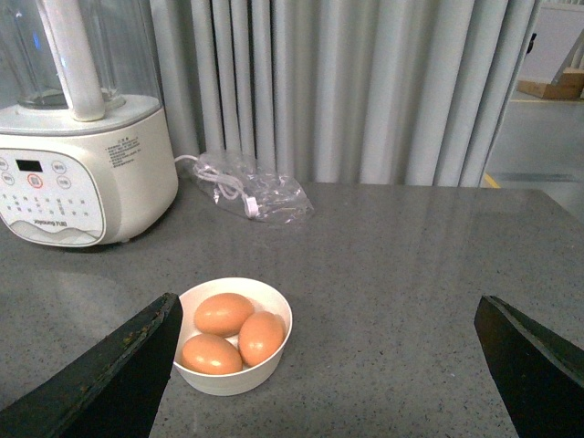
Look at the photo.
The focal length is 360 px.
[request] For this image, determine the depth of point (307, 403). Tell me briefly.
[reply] The camera is separated from point (307, 403) by 311 millimetres.
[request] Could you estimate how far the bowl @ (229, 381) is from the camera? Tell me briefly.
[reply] The range from the camera to the bowl @ (229, 381) is 292 millimetres.
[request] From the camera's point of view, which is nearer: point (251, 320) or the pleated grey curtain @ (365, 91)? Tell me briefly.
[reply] The nearer to the camera, of point (251, 320) and the pleated grey curtain @ (365, 91), is point (251, 320).
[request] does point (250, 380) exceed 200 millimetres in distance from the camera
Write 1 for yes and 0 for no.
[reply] 1
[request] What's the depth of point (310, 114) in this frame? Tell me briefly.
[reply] Looking through the camera, point (310, 114) is about 693 millimetres away.
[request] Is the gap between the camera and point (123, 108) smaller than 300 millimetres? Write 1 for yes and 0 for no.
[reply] 0
